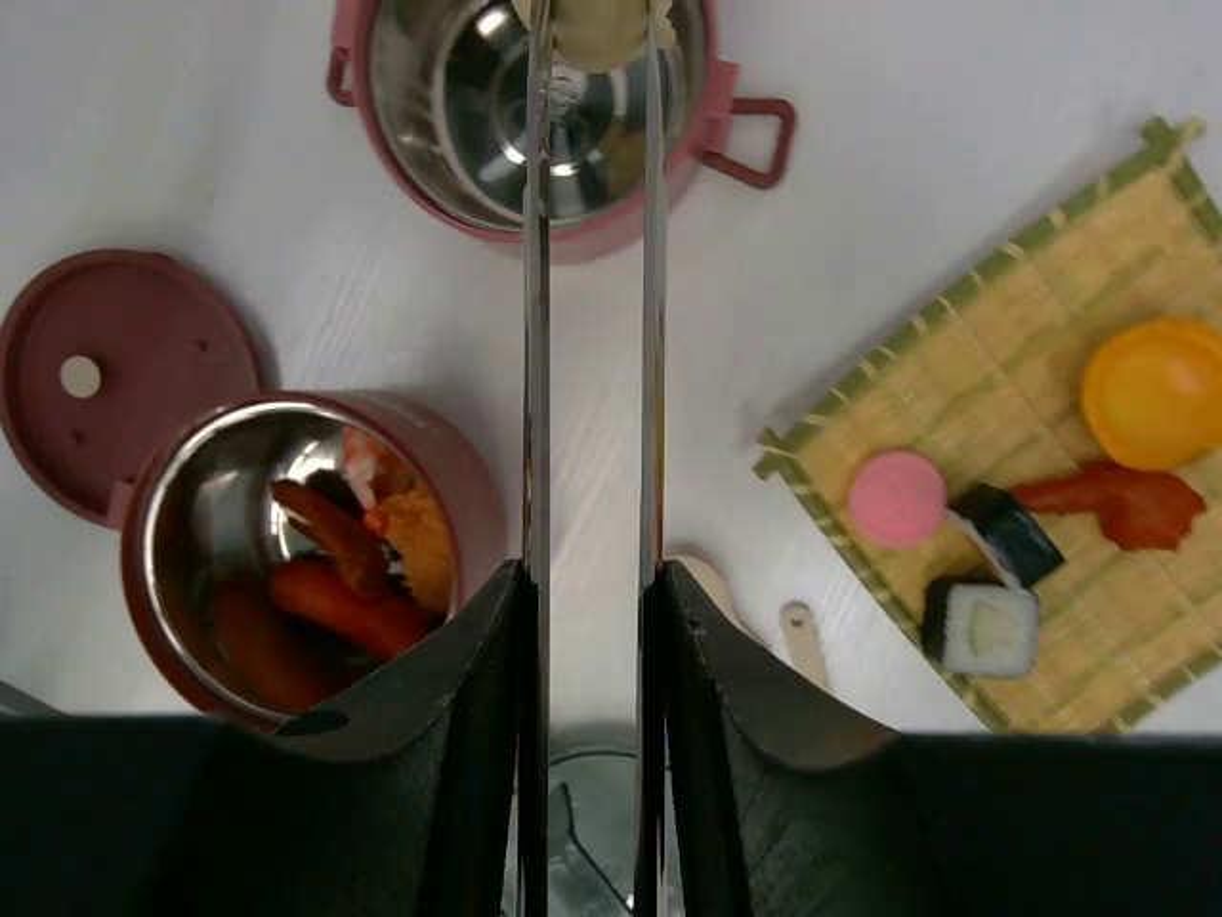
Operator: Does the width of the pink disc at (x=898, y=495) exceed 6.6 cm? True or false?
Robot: False.
